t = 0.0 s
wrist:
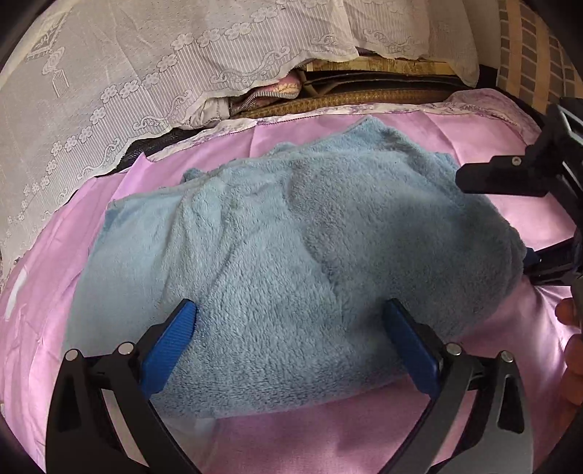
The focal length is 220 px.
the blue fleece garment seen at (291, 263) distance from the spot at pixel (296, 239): 1.6 cm
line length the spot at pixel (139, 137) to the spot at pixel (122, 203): 36.4 cm
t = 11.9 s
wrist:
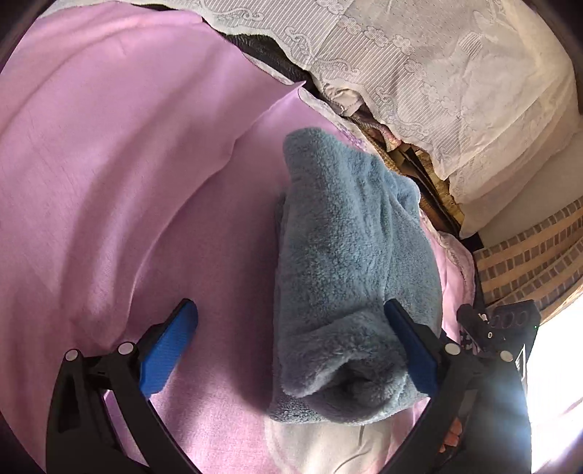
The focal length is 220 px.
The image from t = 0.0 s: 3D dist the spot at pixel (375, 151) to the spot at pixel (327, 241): 9.9 cm
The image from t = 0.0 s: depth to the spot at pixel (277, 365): 8.8 cm
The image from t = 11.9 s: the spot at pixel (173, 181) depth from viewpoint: 12.0 cm
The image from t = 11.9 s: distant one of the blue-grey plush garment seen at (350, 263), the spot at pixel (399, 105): The spot at pixel (399, 105)
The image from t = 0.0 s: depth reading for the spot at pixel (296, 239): 12.8 cm
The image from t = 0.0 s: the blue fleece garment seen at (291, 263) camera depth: 11.9 cm
